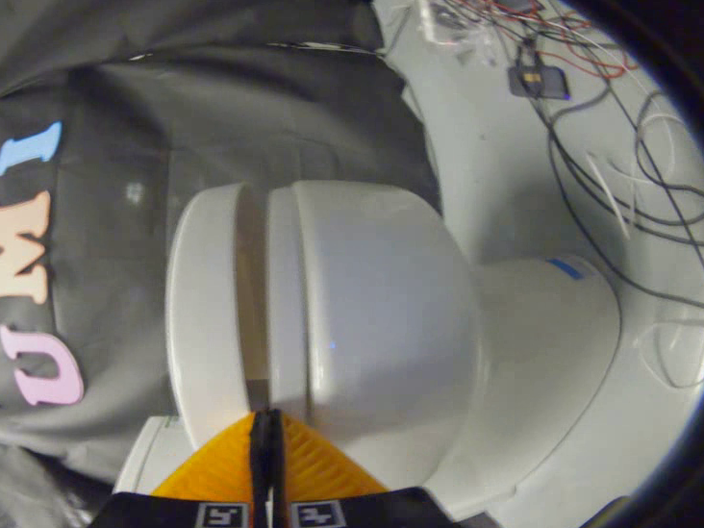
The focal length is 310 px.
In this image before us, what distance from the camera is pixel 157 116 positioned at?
65.0cm

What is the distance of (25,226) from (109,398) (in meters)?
0.620

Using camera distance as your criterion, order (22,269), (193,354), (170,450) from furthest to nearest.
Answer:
(22,269), (170,450), (193,354)

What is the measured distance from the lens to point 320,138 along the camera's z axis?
2.301ft

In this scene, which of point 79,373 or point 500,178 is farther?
point 79,373

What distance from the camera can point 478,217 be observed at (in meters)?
0.600

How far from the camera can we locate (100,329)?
0.588m

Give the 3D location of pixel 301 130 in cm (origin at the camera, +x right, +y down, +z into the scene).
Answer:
(-10.3, -37.4, 69.6)

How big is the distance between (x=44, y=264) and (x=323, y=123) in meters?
0.842

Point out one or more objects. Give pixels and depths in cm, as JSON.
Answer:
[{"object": "glossy white plastic toilet lid", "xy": [374, 308], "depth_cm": 15.6}]

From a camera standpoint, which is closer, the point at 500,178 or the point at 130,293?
the point at 500,178

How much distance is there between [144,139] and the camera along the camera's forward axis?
63.8 cm

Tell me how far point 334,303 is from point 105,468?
3.449ft

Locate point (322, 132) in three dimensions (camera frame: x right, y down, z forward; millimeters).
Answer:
(-53, -365, 701)

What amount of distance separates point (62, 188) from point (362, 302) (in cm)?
89.5

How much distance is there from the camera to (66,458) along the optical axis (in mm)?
494

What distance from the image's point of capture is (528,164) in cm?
42.5

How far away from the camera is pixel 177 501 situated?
0.163 ft
